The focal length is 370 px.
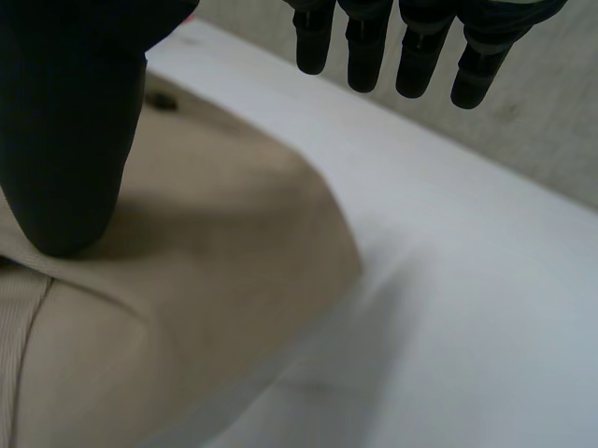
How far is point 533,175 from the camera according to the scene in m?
0.533

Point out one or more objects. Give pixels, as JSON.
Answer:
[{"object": "cloth", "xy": [216, 281]}]

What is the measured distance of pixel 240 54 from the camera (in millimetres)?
651

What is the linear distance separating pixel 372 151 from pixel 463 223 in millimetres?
141

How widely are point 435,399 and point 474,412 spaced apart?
2.2 centimetres

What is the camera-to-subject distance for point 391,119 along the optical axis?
58.4cm

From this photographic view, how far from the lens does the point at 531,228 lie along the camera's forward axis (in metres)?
0.397

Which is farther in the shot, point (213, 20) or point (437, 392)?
point (213, 20)

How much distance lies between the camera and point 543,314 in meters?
0.276

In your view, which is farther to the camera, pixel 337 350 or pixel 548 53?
pixel 548 53

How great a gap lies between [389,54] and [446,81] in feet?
0.337

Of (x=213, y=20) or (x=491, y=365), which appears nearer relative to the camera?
(x=491, y=365)

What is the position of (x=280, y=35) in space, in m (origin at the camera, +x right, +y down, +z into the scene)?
(-0.029, -0.356, 0.700)

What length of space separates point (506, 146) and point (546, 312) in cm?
33.9

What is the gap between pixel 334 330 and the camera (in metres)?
0.212

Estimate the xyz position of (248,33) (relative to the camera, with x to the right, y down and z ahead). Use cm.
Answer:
(-9.7, -38.2, 74.3)

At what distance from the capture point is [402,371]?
7.98 inches

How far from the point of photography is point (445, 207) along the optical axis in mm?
377
